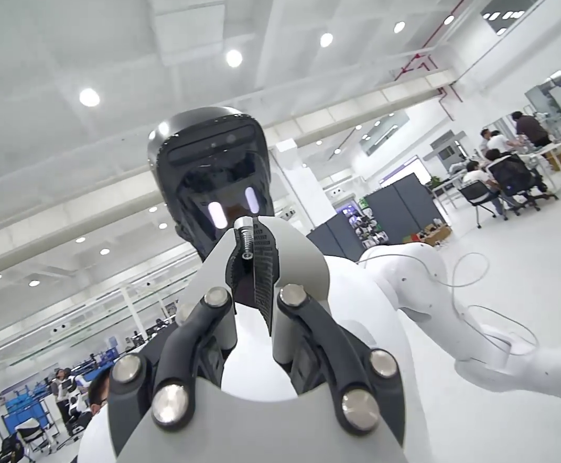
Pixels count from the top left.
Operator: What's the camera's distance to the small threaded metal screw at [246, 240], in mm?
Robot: The small threaded metal screw at [246, 240] sits about 127 mm away.
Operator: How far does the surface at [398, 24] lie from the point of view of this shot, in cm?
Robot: Maybe 425.5 cm.
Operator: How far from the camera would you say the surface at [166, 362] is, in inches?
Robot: It's roughly 2.6 in from the lens.
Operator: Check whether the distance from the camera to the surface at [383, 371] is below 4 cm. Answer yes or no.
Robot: no
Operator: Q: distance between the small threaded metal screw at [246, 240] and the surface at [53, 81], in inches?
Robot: About 161.0 in.
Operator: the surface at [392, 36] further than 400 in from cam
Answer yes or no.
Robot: no
